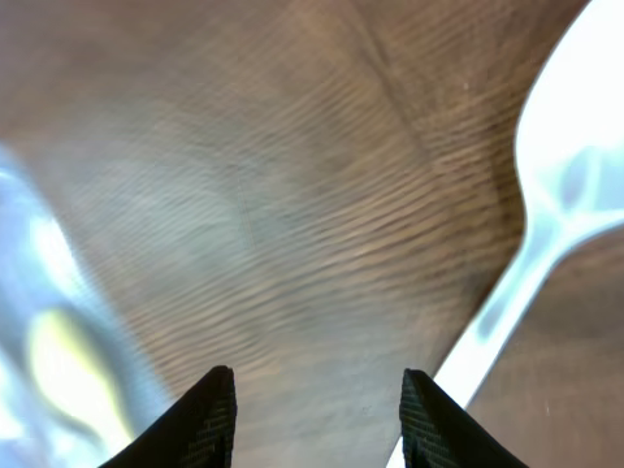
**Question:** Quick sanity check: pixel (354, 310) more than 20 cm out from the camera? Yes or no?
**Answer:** no

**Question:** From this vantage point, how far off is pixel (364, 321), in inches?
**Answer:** 5 in

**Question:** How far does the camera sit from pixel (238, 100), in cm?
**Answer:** 12 cm

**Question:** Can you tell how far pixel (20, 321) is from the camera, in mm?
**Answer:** 189 mm

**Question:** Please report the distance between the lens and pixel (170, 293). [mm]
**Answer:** 154 mm

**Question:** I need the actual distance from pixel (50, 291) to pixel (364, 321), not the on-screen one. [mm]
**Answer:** 134 mm

